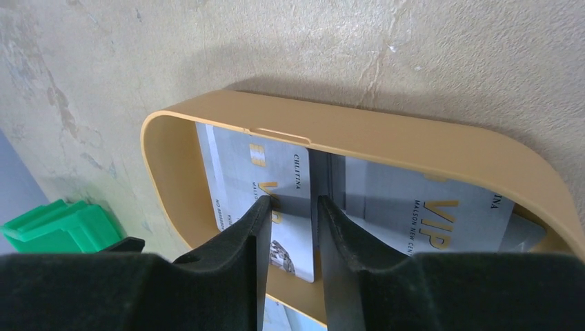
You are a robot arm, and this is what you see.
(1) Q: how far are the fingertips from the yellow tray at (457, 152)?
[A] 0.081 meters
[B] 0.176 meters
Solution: A
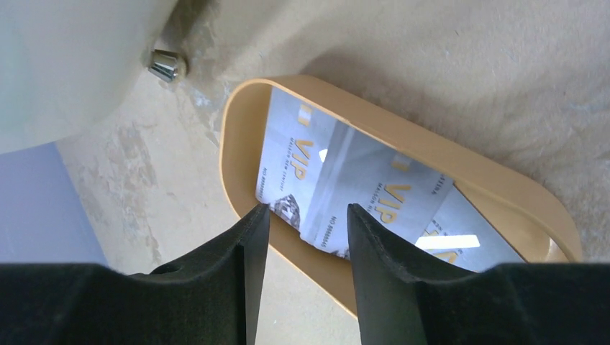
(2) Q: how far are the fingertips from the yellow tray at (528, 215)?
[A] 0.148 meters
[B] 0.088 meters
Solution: B
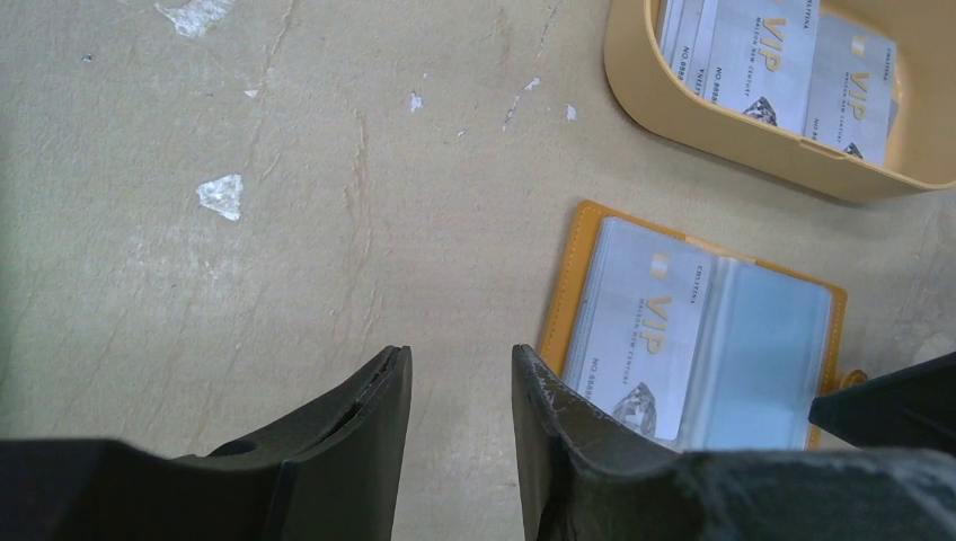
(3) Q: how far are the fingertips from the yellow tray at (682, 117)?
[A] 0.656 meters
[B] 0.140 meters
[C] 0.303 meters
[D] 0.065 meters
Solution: B
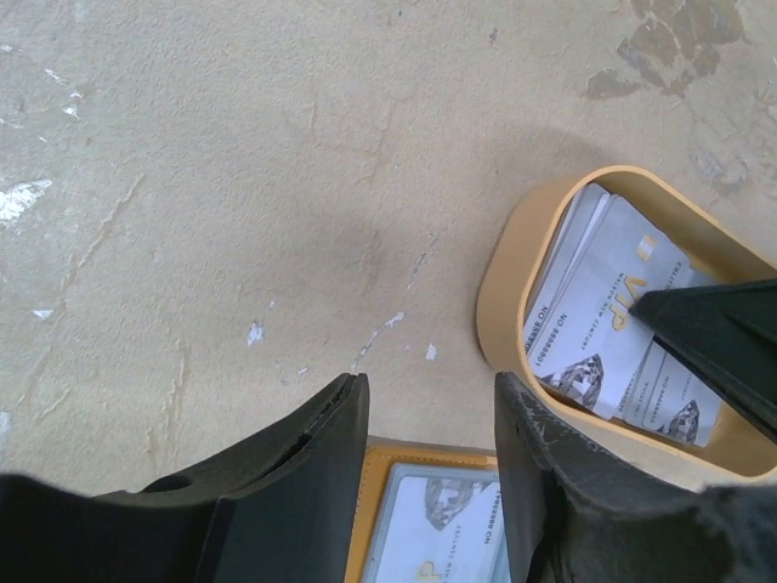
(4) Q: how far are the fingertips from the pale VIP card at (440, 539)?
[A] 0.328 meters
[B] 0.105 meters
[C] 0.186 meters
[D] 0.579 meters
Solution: B
